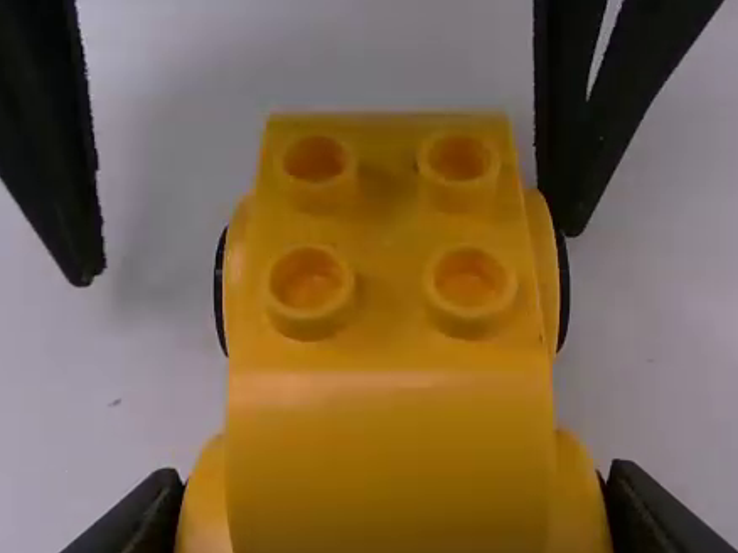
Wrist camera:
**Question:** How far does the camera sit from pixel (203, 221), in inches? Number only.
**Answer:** 5.9

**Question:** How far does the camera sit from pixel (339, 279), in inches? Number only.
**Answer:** 2.9

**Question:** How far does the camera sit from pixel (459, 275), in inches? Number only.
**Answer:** 3.0

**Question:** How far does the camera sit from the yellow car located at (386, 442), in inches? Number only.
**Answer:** 2.7

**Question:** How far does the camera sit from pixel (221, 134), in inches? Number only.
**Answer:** 6.6

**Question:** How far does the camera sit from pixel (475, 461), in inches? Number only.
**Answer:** 2.7

